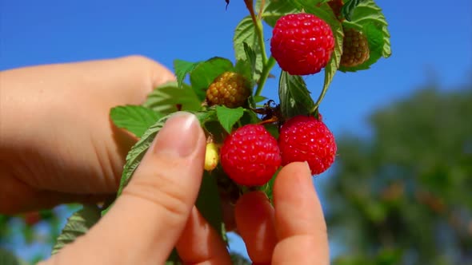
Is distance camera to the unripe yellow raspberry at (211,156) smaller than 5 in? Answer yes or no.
no
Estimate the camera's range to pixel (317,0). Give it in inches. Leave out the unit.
9.8
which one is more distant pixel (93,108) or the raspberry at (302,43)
pixel (93,108)
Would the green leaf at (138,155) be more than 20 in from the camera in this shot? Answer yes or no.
no
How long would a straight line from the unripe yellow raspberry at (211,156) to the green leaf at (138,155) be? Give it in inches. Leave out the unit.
1.0
